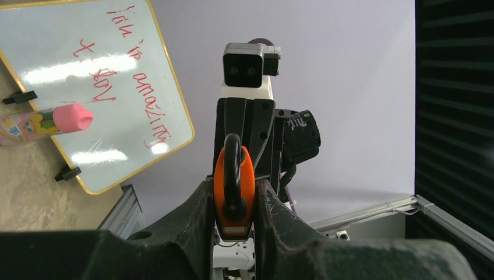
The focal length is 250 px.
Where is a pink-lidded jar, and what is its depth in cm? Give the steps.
Location: (24, 126)
Endpoints: (43, 110), (47, 136)
Apparent size = √((47 − 43)² + (136 − 110)²) = 26 px
Actual size ≈ 3.8 cm
Distance = focal length × actual size / apparent size = 250 × 3.8 / 26 = 36.5 cm
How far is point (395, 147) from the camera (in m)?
0.818
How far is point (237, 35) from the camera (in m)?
0.669
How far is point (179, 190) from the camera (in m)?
0.780
